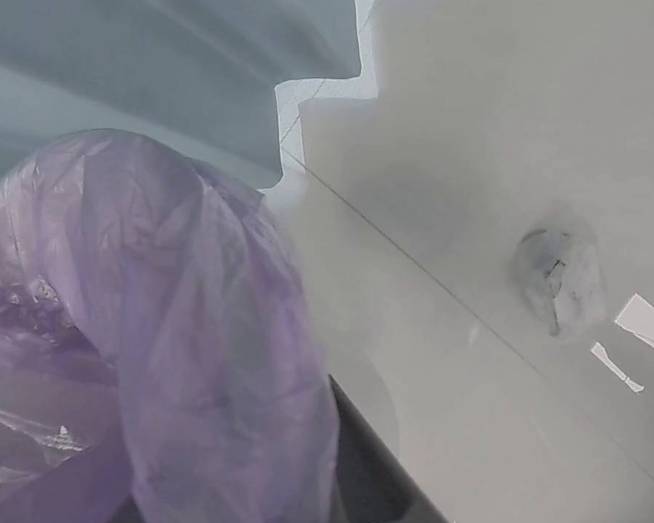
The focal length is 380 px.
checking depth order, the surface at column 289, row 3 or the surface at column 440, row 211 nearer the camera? The surface at column 289, row 3
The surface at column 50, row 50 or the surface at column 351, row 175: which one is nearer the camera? The surface at column 50, row 50
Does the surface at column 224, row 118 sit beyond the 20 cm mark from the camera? Yes
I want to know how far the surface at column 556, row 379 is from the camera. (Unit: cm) Approximately 39.3 cm
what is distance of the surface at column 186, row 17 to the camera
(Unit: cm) Approximately 34.2 cm
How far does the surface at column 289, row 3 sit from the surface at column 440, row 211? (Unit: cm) Approximately 30.2 cm
